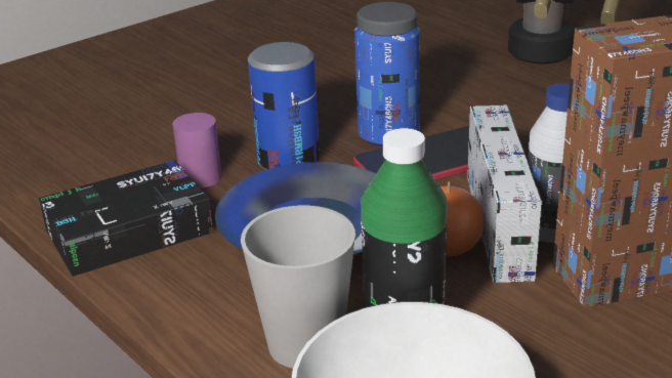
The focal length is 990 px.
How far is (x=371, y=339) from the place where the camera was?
2.406 feet

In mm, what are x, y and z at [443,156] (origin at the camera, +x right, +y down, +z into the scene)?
(112, -34, 1027)

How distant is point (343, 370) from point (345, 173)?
30.2 centimetres

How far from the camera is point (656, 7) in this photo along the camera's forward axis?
1393 millimetres

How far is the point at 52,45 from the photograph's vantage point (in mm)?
1338

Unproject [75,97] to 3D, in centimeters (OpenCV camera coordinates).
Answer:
(-31.4, -11.0, 120.3)

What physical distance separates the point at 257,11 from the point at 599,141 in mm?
793

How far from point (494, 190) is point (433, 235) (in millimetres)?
118

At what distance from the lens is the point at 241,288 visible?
2.806 ft

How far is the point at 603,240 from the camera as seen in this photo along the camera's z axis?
0.778 m

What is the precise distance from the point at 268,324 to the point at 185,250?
190 millimetres

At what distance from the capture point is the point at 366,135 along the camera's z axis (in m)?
1.065

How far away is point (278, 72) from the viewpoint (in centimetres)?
96.0

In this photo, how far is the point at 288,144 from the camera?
3.284 ft

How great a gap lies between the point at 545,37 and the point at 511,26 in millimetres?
56

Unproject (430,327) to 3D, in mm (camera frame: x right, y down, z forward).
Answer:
(71, 103, 734)

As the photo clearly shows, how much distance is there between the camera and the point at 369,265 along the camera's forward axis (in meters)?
0.749
